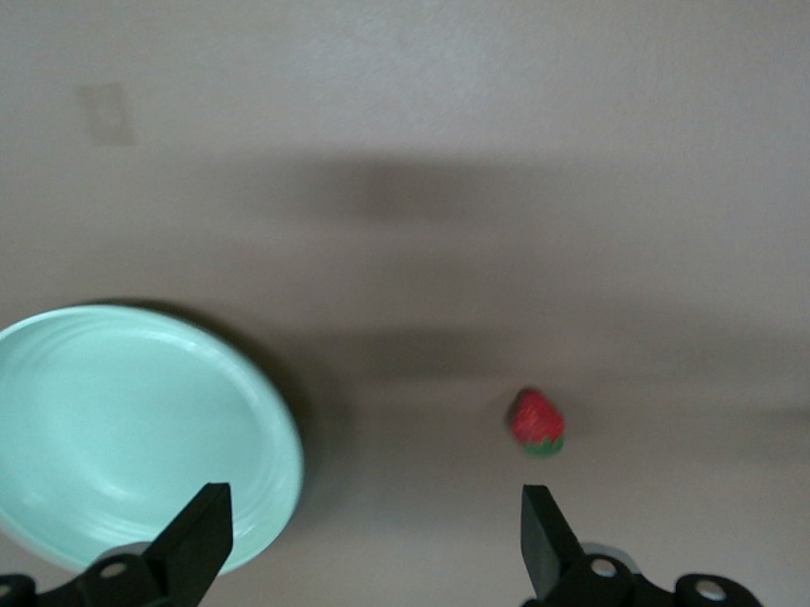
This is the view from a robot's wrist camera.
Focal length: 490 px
What's the fingertip-to-target distance if the target is the mint-green plate seen at (130, 410) in metres? No need to be exact. Reply in plain English. About 0.21 m straight-line.
Sideways distance, fingertips to the strawberry seen at (538, 424) in metres? No need to be exact. Reply in plain English. Should be 0.09 m to the right.
After a 0.3 m push forward along its pointing axis, is the end effector still shy of the strawberry seen at (538, 424)? No
